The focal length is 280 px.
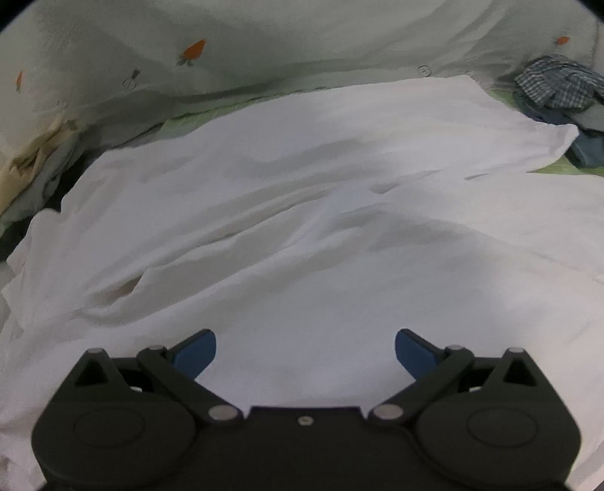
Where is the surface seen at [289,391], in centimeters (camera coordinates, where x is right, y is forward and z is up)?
(-1.1, 15.6, -7.8)

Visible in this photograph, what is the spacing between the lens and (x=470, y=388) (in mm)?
75

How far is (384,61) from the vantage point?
16.92 inches

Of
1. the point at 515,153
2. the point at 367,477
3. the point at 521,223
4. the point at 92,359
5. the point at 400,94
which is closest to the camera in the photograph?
the point at 367,477

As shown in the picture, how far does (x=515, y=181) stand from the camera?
0.237m

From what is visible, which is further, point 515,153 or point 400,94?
point 400,94

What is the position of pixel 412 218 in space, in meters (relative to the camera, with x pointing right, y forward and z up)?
(0.087, 0.220, 0.036)

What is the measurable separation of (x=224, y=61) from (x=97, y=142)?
0.995ft

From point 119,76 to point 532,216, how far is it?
2.066 feet

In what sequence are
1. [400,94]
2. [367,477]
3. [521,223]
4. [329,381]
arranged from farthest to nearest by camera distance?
[400,94], [521,223], [329,381], [367,477]

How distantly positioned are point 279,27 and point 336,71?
14.2 cm

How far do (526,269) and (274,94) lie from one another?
1.620 ft

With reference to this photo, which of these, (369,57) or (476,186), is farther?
(369,57)

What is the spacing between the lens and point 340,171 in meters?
0.266

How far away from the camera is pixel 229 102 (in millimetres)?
458

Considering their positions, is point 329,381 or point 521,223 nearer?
point 329,381

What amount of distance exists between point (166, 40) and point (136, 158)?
22.0cm

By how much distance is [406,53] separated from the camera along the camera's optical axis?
0.414 meters

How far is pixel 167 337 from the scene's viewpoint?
17.7cm

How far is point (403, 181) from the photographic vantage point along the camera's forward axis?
25.2 centimetres

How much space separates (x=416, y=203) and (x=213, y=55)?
425mm

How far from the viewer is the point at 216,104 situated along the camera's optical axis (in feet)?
1.493

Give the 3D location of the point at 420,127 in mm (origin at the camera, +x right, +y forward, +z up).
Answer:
(142, 304, 169)
